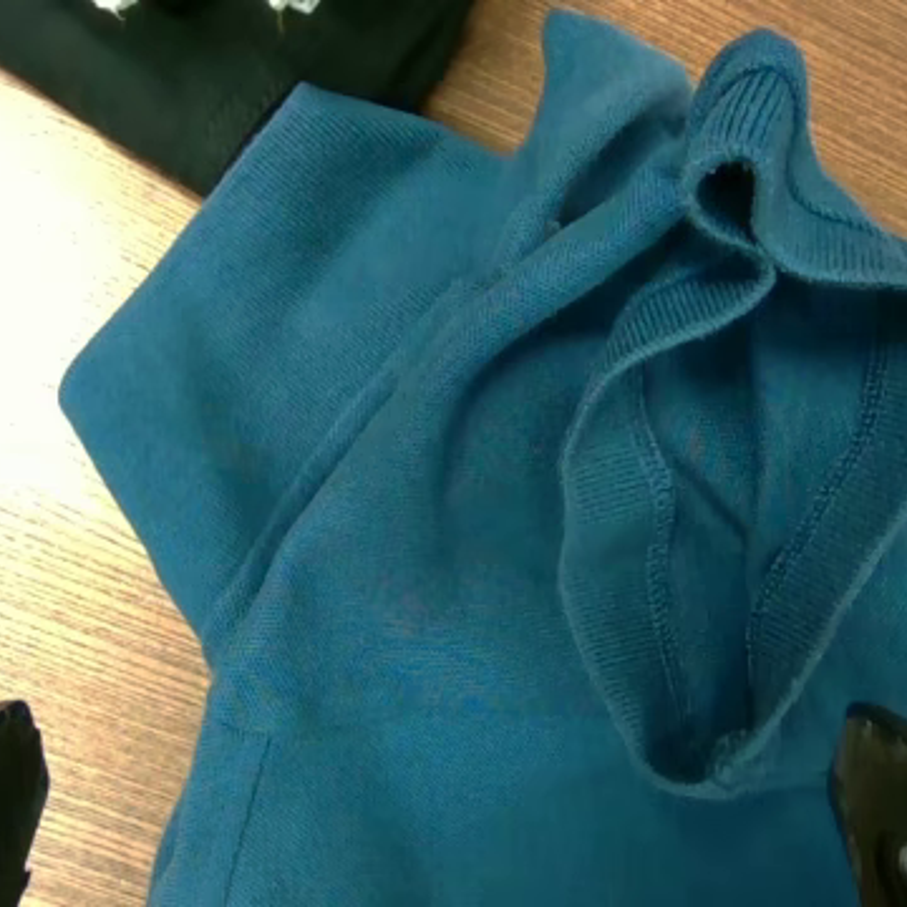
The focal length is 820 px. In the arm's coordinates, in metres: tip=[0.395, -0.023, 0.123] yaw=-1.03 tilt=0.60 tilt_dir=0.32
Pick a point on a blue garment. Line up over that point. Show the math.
Blue garment: pixel (613, 469)
Going straight down, the gripper lands at: (377, 650)
Error right in the image ≈ 0.045 m
Error up in the image ≈ 0.040 m
Image right, in the arm's axes = (cos(yaw), sin(yaw)) = (cos(-1.03), sin(-1.03)) = (0.515, -0.857)
Image up, in the arm's axes = (-sin(yaw), cos(yaw)) = (0.857, 0.515)
Move = error right × image right + error up × image up = 0.045 × (0.515, -0.857) + 0.040 × (0.857, 0.515) = (0.057, -0.018) m
New position = tip + move = (0.395, -0.023) + (0.057, -0.018) = (0.452, -0.041) m
Distance to move = √(0.057² + (-0.018)²) = 0.060 m
Lined up already (within 0.02 m)? 0.060 ≥ 0.02, so no
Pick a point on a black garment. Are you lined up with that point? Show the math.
Black garment: pixel (172, 74)
Going straight down, the gripper lands at: (377, 650)
Error right in the image ≈ -0.057 m
Error up in the image ≈ 0.145 m
Image right, in the arm's axes = (cos(yaw), sin(yaw)) = (cos(-1.03), sin(-1.03)) = (0.515, -0.857)
Image up, in the arm's axes = (-sin(yaw), cos(yaw)) = (0.857, 0.515)
Move = error right × image right + error up × image up = -0.057 × (0.515, -0.857) + 0.145 × (0.857, 0.515) = (0.095, 0.124) m
New position = tip + move = (0.395, -0.023) + (0.095, 0.124) = (0.490, 0.101) m
Distance to move = √(0.095² + 0.124²) = 0.156 m
Lined up (within 0.02 m)? 0.156 ≥ 0.02, so no
